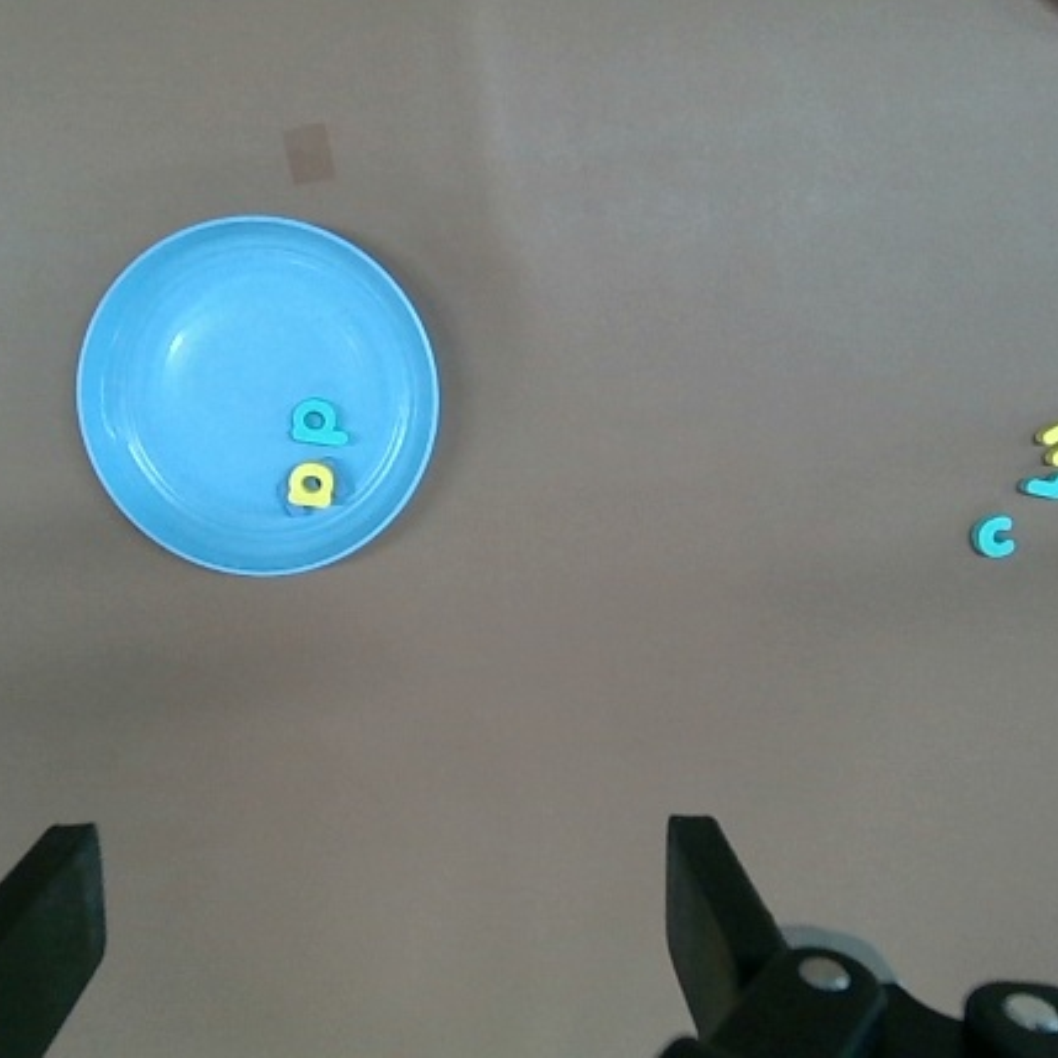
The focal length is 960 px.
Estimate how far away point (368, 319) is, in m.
0.532
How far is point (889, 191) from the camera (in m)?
0.544
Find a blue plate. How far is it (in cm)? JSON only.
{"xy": [240, 319], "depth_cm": 53.2}
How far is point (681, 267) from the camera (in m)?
0.545
